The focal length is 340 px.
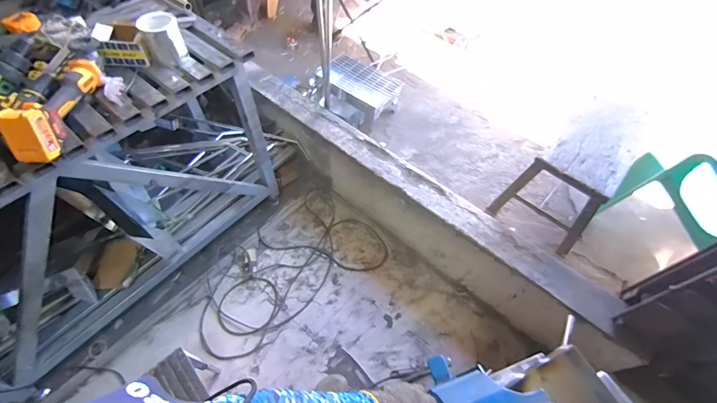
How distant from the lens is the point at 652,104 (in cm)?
181.3

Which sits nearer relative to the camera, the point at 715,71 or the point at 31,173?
the point at 31,173

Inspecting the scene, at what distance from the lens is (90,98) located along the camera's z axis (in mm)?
935

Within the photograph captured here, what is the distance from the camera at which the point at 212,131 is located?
186.4 centimetres

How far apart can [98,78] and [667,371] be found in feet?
6.45

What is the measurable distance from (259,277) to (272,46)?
4.415 ft

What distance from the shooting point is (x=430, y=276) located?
1.57 metres

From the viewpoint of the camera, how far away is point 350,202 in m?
1.82

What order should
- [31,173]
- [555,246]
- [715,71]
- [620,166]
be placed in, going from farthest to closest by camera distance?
1. [715,71]
2. [555,246]
3. [620,166]
4. [31,173]

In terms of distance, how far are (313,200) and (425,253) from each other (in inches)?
24.65

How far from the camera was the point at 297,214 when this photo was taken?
1764 millimetres

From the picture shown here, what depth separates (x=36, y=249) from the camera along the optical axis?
944 millimetres

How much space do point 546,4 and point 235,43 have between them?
1.77 meters

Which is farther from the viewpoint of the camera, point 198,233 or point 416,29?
point 416,29

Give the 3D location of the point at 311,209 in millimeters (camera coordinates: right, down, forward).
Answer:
(-240, 41, 1767)

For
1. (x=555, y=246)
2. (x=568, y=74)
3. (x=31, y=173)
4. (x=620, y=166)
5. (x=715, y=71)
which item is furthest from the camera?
(x=568, y=74)

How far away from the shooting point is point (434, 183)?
143.0 centimetres

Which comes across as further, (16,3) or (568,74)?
(568,74)

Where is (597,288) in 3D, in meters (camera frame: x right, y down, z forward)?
(0.783, 0.285, 1.128)

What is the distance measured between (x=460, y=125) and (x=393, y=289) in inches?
35.23

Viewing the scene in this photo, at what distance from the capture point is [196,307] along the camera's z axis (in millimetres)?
1470

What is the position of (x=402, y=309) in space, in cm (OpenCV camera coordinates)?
(18.9, 46.9, 149.0)

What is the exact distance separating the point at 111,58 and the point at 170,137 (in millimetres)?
988
